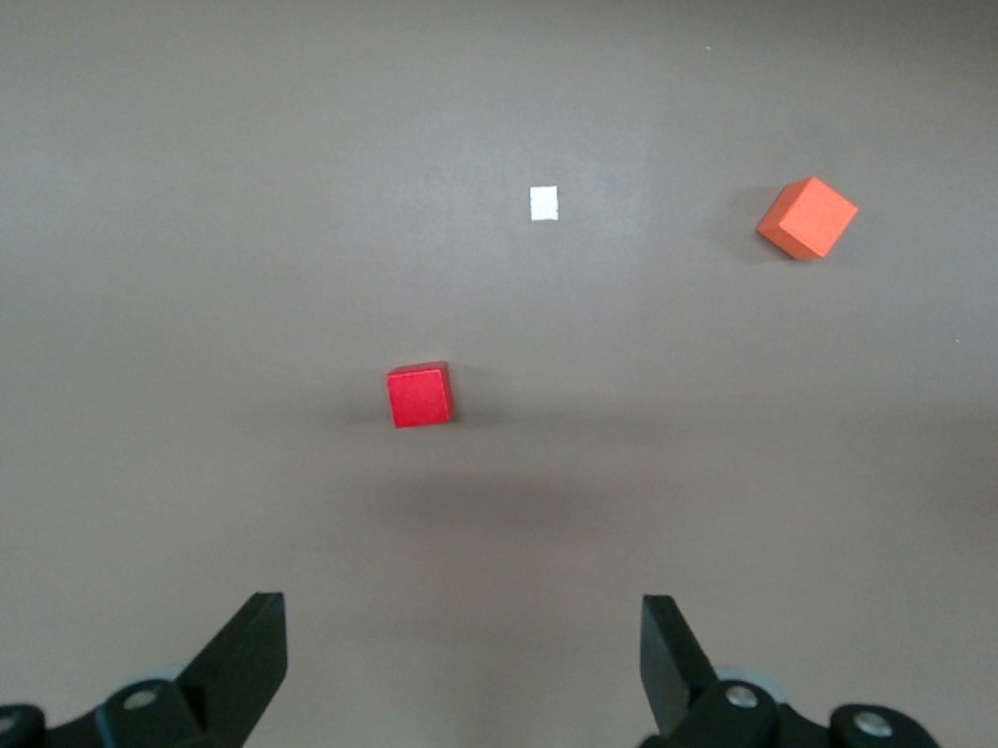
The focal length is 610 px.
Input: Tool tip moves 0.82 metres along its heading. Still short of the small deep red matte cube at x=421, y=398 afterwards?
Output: No
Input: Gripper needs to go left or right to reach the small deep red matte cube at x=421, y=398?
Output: left
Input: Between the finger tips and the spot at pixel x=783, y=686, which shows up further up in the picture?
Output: The finger tips
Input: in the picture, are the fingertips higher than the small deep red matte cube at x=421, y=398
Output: No
